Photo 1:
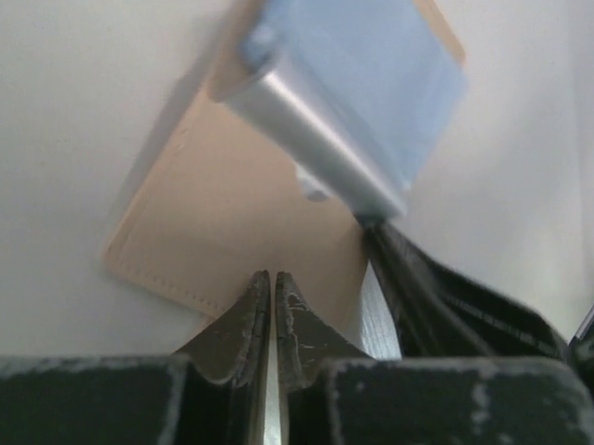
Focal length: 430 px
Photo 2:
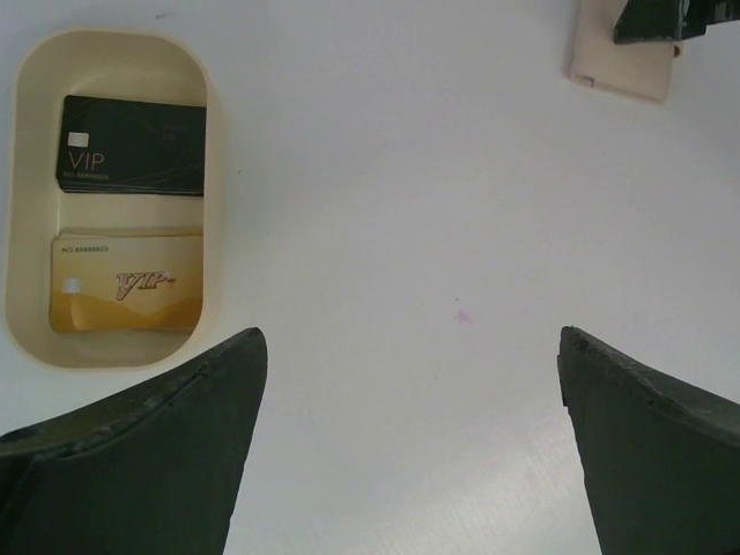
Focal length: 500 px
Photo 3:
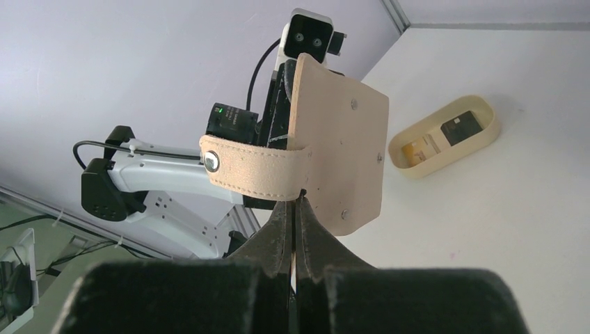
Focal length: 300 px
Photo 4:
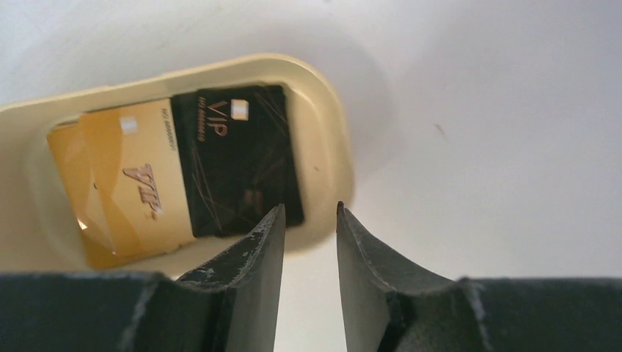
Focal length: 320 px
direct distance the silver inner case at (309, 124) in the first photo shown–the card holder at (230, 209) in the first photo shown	0.039 m
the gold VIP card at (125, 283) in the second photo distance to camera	0.310 m
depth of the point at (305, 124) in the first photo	0.143 m
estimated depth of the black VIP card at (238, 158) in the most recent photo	0.188 m
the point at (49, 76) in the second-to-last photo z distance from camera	0.648 m
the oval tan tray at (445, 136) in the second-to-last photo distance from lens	0.570 m
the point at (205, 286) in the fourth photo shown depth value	0.064 m
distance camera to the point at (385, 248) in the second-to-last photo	0.530 m
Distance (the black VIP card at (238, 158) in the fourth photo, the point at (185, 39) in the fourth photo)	0.080 m
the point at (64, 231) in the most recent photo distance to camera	0.185 m
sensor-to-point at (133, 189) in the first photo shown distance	0.120 m
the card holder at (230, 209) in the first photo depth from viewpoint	0.141 m
